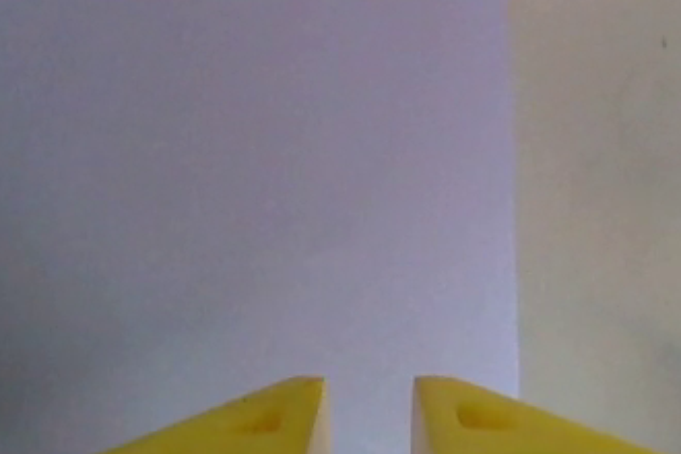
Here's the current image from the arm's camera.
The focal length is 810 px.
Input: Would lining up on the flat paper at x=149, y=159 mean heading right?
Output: no
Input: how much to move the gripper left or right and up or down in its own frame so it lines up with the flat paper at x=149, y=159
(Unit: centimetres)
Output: left 2.6; up 2.6
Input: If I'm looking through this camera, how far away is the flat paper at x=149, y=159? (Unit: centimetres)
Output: 9.6
